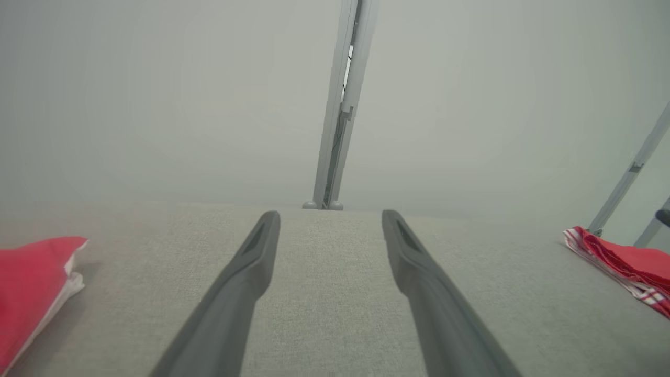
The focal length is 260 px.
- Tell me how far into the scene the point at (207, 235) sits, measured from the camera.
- 11.8 inches
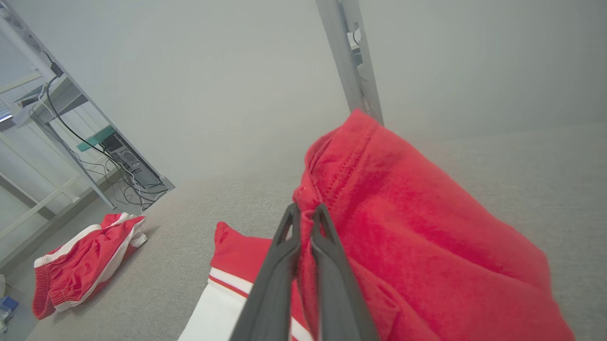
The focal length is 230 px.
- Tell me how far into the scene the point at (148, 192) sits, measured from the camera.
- 57.4 inches
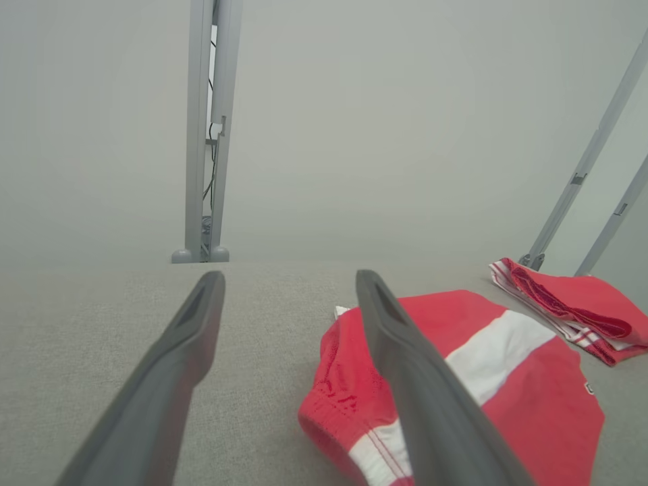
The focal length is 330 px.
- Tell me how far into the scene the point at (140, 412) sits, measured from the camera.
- 2.2 inches
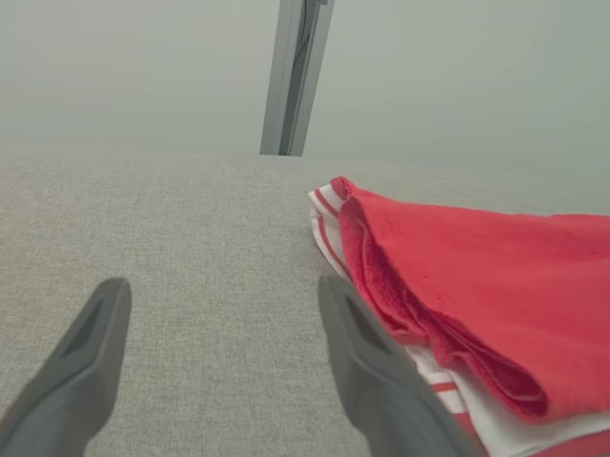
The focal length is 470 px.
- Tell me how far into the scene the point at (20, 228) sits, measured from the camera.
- 10.6 inches
